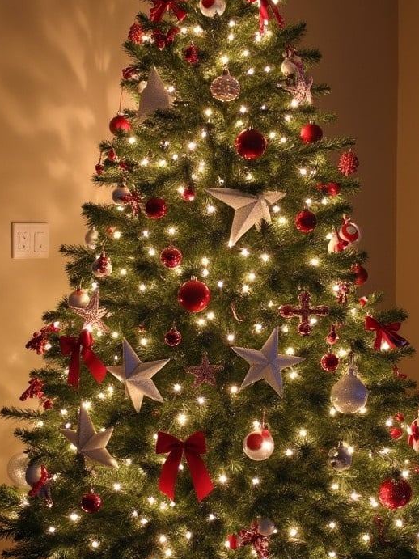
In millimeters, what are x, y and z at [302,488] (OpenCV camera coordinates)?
(262, 585, 3554)

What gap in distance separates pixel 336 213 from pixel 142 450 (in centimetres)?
89

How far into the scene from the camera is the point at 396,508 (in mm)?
3708

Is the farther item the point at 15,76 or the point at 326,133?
the point at 326,133

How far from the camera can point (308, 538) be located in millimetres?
3598

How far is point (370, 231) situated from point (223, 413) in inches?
92.2

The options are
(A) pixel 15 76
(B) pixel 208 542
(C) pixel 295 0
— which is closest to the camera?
(B) pixel 208 542

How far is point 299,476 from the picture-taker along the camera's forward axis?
3.57 m

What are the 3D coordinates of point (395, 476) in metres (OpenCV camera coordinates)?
(0.55, 0.58, 3.74)

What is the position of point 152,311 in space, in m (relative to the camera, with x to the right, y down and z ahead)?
(-0.16, 0.09, 3.61)

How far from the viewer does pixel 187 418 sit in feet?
11.8

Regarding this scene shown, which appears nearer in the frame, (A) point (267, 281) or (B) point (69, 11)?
(A) point (267, 281)

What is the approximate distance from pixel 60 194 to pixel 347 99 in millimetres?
1676

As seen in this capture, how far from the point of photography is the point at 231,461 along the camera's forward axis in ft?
11.6

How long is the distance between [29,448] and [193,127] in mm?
1126

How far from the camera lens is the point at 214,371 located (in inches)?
140

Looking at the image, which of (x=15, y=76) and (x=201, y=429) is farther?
(x=15, y=76)

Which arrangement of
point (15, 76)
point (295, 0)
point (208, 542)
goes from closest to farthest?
point (208, 542), point (15, 76), point (295, 0)

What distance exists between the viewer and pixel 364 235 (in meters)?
5.69

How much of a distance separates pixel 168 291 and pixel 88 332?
0.26 metres

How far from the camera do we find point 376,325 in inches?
147

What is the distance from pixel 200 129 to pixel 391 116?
2.36m

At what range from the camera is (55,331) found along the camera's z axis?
392 centimetres
